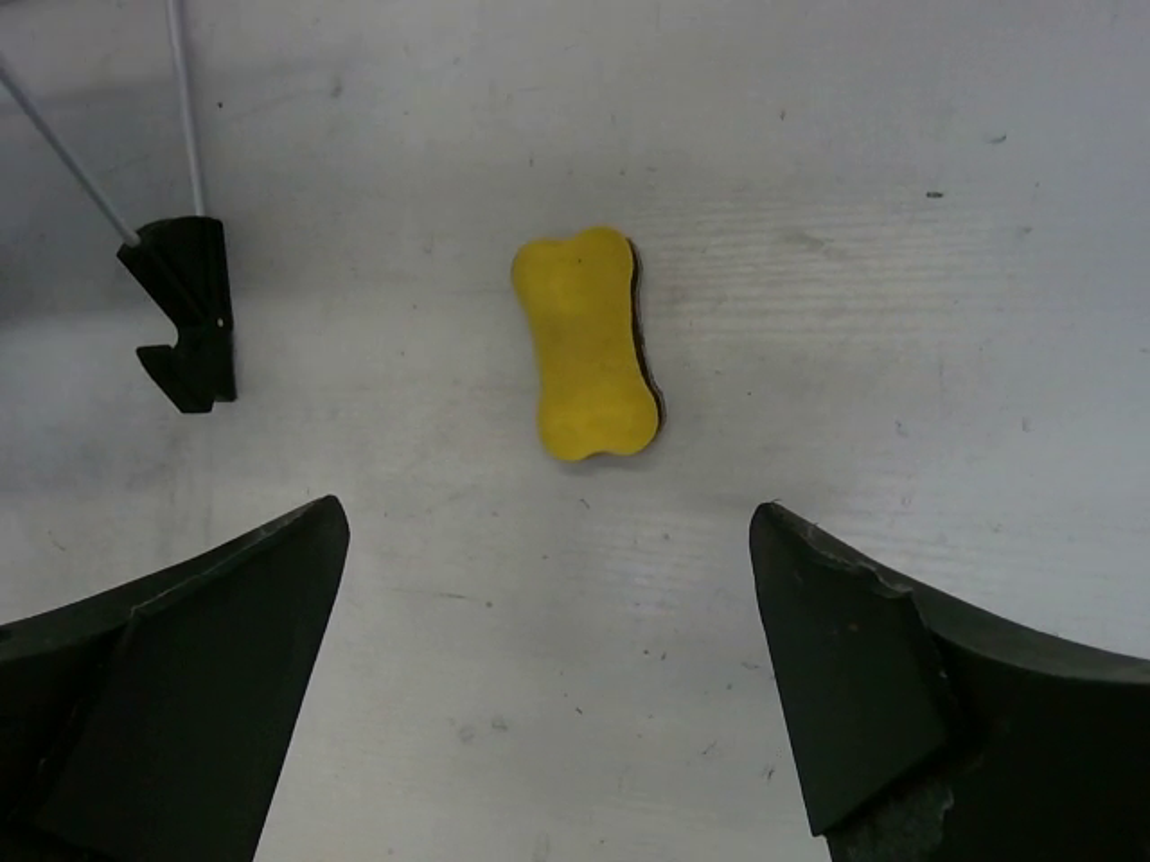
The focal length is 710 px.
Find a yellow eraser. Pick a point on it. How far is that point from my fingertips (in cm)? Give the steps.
Where the fingertips would meet: at (545, 520), depth ~ 14.9 cm
Yellow eraser: at (577, 286), depth ~ 22.2 cm
Forward = object depth - fingertip depth = 22.2 - 14.9 = 7.3 cm
Right of the fingertips ~ 0.7 cm
Down from the fingertips ~ -6.6 cm
Total distance = sqrt(forward**2 + right**2 + down**2) = sqrt(7.3**2 + 0.7**2 + (-6.6)**2) = 9.9 cm
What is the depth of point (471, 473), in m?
0.26
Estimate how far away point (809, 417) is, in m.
0.23
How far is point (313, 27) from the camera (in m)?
0.25
